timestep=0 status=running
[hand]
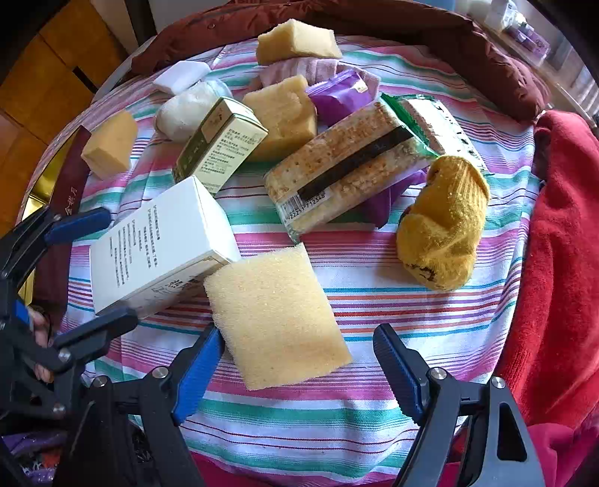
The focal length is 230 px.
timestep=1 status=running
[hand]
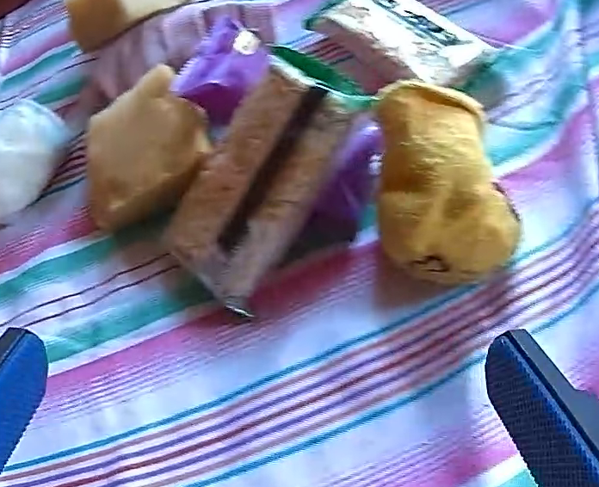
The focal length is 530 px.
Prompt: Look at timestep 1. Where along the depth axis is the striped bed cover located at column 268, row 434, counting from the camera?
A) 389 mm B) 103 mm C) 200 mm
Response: C

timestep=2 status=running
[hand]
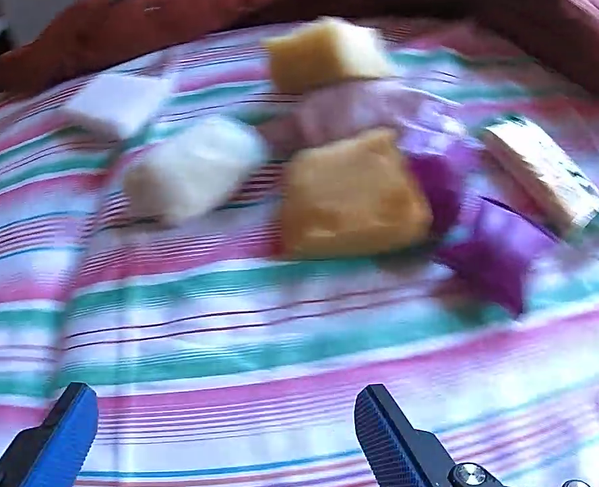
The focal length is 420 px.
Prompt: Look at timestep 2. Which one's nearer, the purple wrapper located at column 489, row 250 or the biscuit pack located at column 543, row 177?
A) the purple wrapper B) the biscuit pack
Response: A

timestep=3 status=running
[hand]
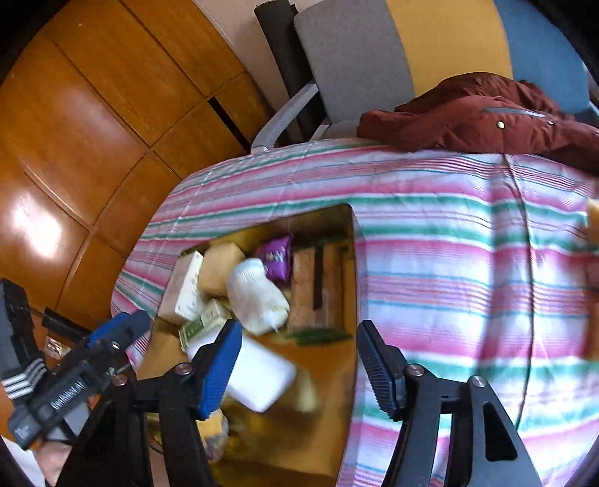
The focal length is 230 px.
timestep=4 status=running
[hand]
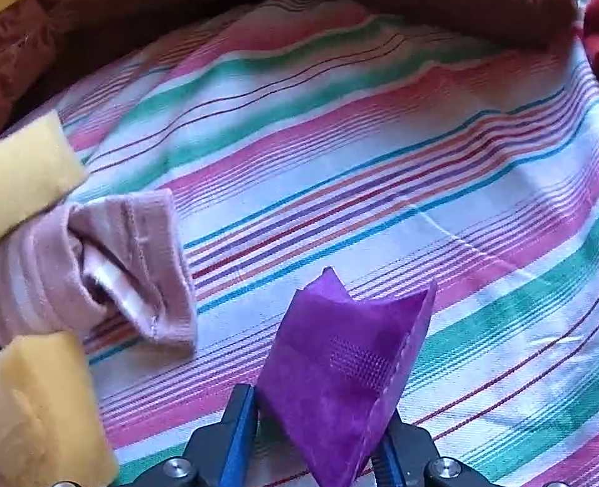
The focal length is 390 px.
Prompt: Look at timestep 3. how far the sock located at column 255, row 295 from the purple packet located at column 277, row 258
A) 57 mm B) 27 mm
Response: A

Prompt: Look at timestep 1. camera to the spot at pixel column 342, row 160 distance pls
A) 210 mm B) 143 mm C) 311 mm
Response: A

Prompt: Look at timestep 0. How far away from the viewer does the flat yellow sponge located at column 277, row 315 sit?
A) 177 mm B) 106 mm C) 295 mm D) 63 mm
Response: B

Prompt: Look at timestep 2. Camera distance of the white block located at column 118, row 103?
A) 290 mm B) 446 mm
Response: A

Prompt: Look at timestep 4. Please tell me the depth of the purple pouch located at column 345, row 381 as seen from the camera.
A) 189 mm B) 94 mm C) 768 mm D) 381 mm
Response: B

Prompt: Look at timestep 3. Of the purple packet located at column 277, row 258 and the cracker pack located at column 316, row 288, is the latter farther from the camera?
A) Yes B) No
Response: B

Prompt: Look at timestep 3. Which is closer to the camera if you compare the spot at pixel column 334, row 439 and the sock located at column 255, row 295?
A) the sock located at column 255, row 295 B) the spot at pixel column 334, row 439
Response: B

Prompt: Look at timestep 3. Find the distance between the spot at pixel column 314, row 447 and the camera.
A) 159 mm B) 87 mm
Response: A

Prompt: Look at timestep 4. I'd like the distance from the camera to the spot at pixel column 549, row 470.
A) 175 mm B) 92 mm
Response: B

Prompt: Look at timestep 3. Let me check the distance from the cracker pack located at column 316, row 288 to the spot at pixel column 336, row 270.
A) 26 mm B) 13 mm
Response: A

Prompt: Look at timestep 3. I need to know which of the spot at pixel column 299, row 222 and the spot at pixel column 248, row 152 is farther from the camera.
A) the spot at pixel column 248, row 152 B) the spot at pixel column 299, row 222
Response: A

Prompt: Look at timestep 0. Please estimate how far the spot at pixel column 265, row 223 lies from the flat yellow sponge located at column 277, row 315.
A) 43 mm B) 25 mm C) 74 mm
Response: C

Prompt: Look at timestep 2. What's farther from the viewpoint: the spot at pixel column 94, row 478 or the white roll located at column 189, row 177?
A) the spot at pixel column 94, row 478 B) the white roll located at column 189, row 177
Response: B

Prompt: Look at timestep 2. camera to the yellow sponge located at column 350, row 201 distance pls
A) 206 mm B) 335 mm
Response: A

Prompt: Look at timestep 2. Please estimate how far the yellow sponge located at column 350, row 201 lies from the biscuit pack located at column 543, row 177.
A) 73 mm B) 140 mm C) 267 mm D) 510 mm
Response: B

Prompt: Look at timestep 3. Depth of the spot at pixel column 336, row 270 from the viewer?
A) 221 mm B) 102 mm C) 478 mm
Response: A

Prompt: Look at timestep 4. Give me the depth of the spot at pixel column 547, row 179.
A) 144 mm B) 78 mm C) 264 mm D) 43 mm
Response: A

